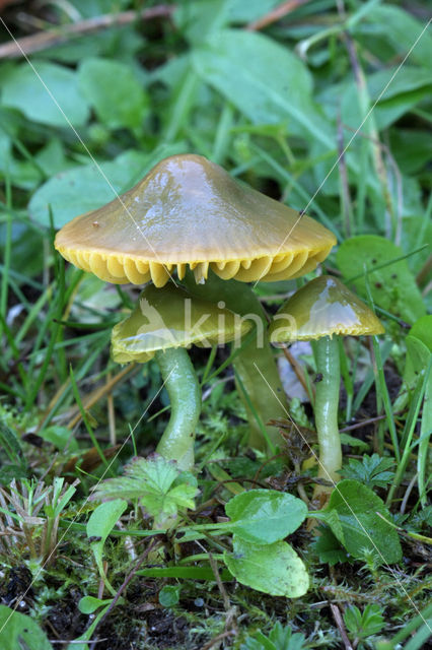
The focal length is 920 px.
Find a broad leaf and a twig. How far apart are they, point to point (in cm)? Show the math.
Broad leaf: at (91, 185), depth ≈ 18.5 cm
Twig: at (344, 179), depth ≈ 19.1 cm
Difference in the image plane ≈ 5.2 cm
Depth difference = 19.1 - 18.5 = 0.6 cm
Total distance = √(difference in the image plane² + depth difference²) = √(5.2² + 0.6²) = 5.2 cm
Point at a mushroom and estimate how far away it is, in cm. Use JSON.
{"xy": [201, 246], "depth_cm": 12.4}
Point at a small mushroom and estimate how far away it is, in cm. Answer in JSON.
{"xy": [326, 324], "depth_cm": 13.1}
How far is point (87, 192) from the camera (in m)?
0.184
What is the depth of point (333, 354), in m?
0.139
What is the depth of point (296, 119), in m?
0.212
